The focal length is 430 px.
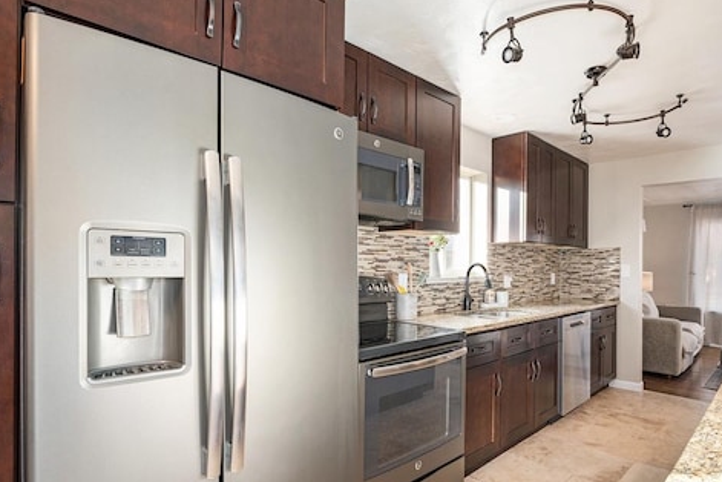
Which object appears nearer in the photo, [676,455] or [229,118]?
[229,118]

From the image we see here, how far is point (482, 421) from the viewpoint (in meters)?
2.59

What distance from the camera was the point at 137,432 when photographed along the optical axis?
3.67ft

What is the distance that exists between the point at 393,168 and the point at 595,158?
10.9 feet

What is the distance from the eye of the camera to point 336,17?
1.70 meters

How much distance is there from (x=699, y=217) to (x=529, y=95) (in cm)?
589

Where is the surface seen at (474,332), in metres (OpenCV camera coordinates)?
(0.69, 0.55, 2.51)

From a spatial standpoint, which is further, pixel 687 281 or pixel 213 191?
pixel 687 281

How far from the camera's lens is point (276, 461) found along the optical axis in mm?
1341

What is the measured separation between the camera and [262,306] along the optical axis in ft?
4.43

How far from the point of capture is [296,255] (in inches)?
56.9

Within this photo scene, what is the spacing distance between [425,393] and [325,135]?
1307mm

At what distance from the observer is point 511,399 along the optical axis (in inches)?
111

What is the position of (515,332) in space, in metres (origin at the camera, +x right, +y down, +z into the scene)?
(1.08, 0.63, 2.84)

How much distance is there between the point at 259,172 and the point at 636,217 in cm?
438

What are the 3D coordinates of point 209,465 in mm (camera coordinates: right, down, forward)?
(-404, 610, 1187)

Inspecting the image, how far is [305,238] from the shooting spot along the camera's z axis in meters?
1.47

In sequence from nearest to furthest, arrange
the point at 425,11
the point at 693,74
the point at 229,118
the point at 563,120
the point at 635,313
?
the point at 229,118 → the point at 425,11 → the point at 693,74 → the point at 563,120 → the point at 635,313

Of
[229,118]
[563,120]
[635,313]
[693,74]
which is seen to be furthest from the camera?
[635,313]

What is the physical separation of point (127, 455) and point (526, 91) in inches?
114

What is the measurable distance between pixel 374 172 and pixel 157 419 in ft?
4.84

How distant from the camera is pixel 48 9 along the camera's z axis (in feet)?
3.71

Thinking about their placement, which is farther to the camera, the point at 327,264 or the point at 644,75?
the point at 644,75
